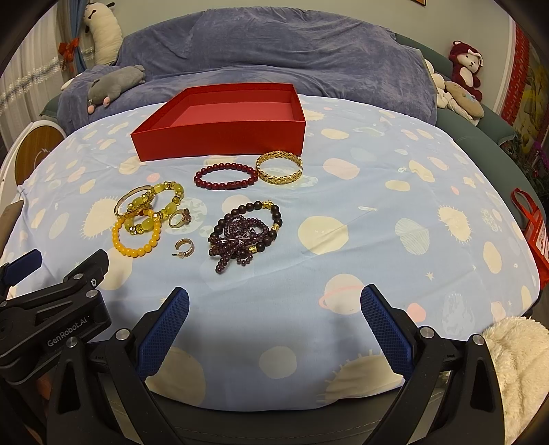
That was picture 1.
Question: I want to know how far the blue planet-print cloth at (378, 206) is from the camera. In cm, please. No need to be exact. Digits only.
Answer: 21

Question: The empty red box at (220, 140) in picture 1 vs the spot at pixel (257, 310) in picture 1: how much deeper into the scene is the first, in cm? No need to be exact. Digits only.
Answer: 10

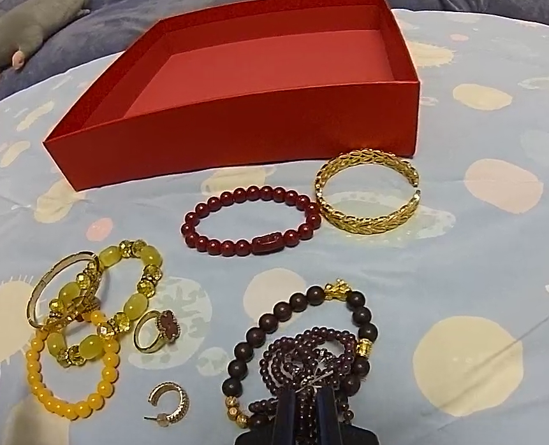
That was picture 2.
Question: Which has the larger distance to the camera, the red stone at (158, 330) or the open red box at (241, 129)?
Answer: open red box

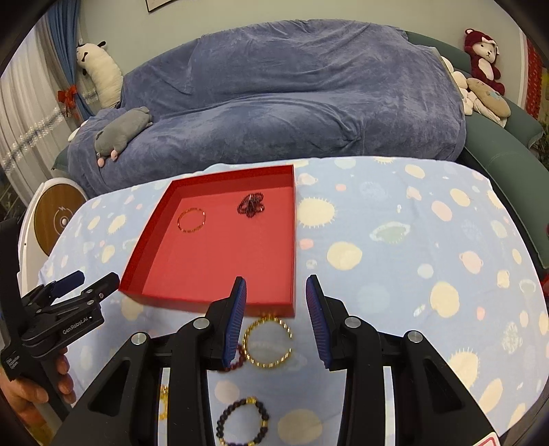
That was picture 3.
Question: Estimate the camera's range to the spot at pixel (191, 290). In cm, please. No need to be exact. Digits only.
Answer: 27

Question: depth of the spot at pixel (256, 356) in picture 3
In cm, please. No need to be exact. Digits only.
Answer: 21

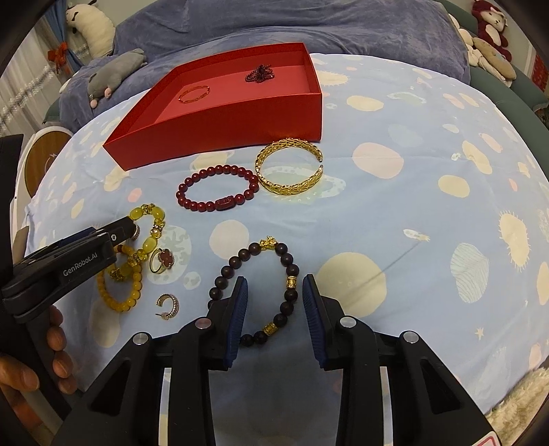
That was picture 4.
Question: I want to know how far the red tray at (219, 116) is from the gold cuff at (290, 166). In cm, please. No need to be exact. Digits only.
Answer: 8

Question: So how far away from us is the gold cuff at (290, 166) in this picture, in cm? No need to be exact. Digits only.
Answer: 17

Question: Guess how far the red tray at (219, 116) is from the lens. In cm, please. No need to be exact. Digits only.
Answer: 16

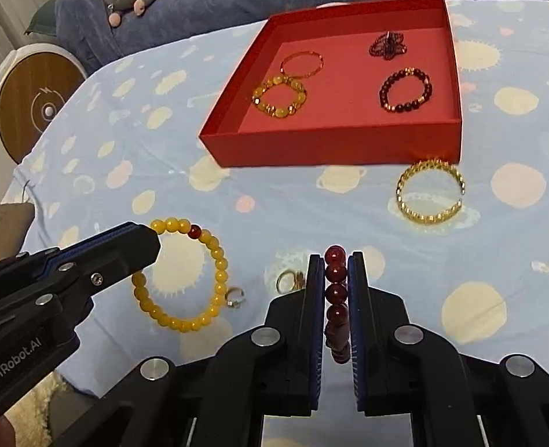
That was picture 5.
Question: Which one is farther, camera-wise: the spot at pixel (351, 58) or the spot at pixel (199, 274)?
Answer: spot at pixel (351, 58)

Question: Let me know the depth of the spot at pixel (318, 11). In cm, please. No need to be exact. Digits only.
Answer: 41

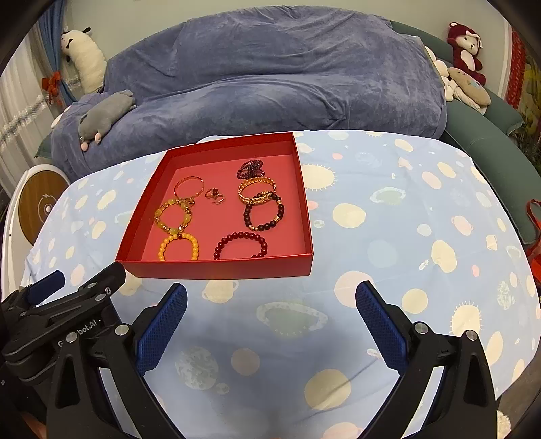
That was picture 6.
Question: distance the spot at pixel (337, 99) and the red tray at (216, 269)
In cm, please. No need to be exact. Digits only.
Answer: 83

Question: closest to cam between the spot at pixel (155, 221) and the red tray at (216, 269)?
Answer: red tray at (216, 269)

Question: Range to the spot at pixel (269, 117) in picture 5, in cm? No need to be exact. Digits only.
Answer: 39

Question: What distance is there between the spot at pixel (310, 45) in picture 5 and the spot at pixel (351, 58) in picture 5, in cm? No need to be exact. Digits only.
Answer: 8

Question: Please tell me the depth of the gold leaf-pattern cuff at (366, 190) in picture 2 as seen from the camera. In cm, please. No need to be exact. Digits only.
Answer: 21

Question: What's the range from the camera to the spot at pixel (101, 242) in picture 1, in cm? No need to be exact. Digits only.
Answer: 17

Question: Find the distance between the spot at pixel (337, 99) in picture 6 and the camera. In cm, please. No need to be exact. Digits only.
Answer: 71

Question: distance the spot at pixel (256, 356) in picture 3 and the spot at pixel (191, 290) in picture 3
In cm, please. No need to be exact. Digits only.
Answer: 13

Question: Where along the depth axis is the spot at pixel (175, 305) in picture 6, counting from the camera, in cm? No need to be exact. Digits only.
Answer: 9

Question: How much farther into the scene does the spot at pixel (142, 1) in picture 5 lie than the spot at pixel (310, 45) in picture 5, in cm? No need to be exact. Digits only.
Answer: 56

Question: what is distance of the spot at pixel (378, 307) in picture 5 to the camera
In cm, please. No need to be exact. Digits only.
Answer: 9

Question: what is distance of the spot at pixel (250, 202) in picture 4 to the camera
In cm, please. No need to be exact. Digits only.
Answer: 16

